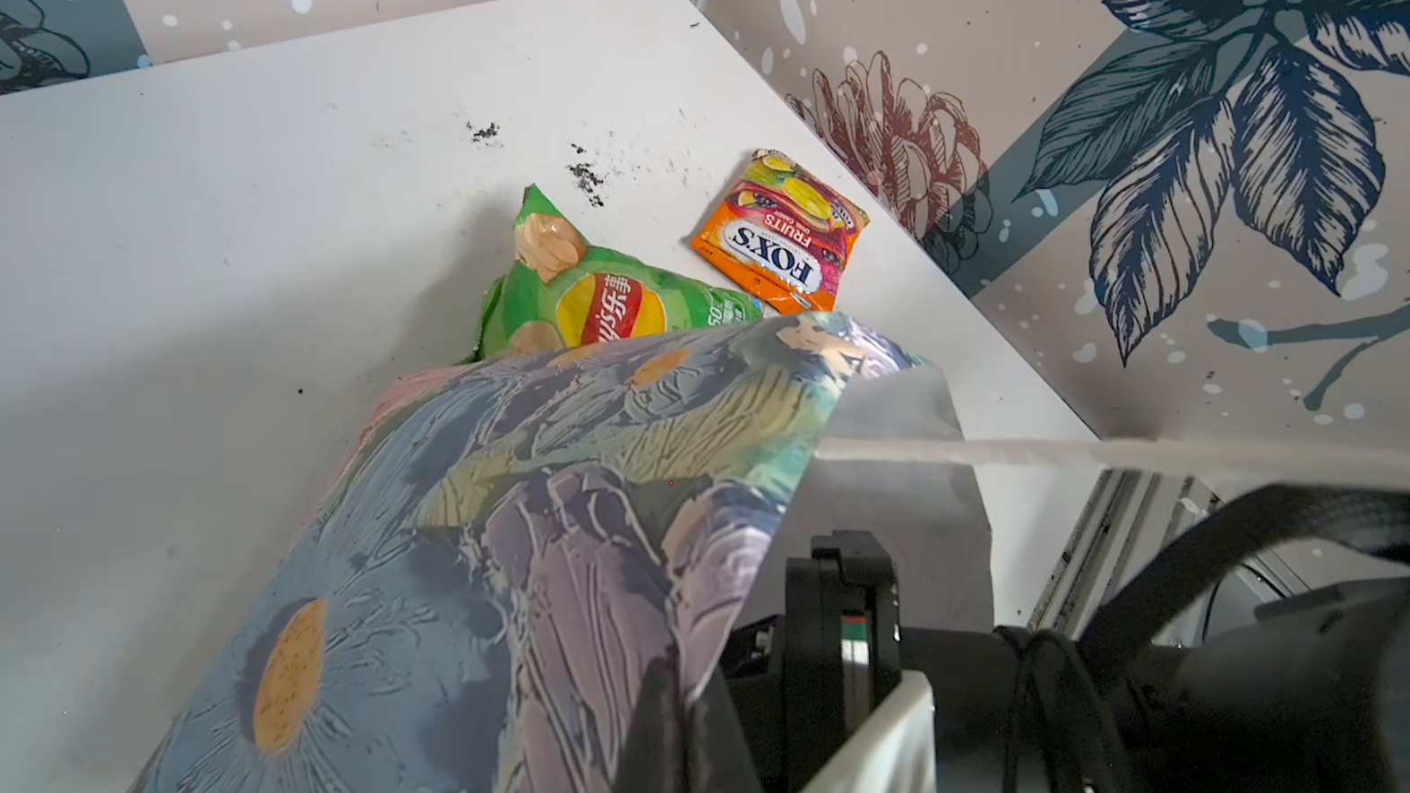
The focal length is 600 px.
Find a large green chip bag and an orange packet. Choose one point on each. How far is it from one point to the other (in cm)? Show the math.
Large green chip bag: pixel (577, 292), depth ≈ 40.0 cm
Orange packet: pixel (780, 232), depth ≈ 53.6 cm
Offset across the image ≈ 16.9 cm
Depth offset = 53.6 − 40.0 = 13.6 cm
Straight-line distance = √(offset across the image² + depth offset²) = √(16.9² + 13.6²) = 21.7 cm
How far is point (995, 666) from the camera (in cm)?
15.8
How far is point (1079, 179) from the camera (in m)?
0.56
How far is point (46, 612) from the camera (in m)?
0.28
